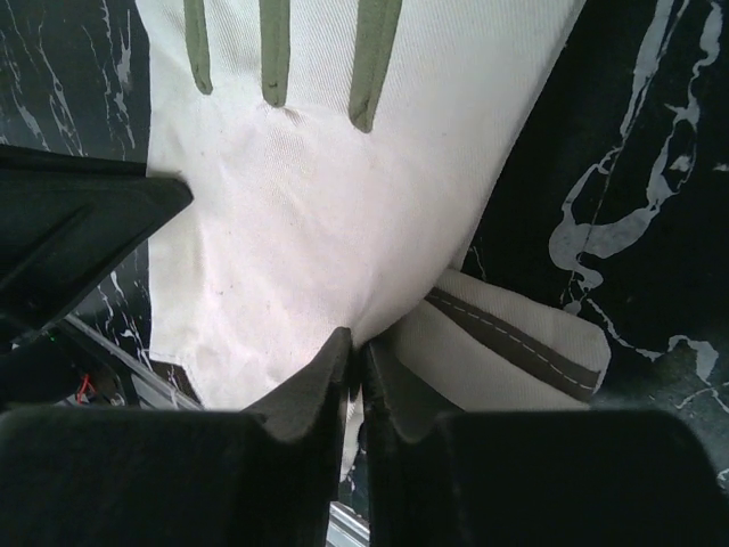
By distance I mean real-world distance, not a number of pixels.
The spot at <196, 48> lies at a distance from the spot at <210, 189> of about 5.1 cm.
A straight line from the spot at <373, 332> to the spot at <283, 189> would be 5.8 cm long.
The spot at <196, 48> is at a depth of 15.1 cm.
